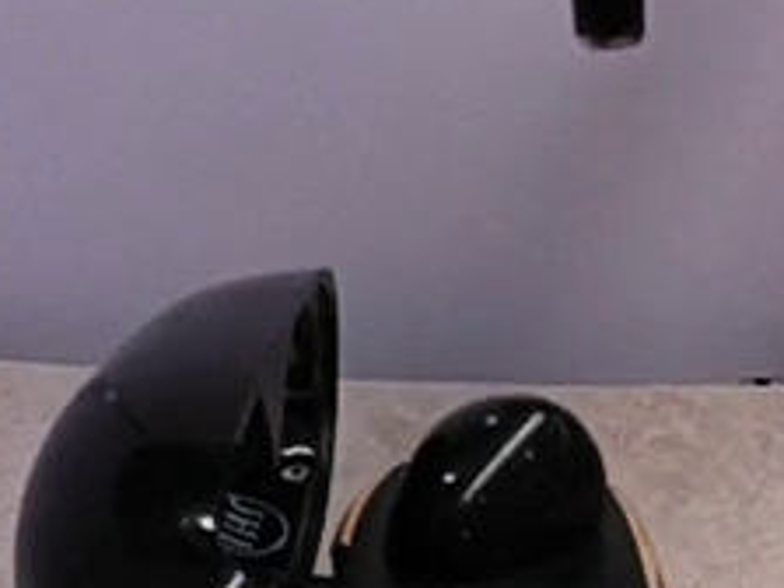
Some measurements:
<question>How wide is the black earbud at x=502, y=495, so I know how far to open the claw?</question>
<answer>about 0.015 metres</answer>
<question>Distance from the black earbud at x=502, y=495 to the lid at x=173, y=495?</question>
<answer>about 0.025 metres</answer>
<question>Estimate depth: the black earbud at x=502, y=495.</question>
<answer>about 0.087 metres</answer>
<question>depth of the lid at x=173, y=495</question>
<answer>about 0.074 metres</answer>
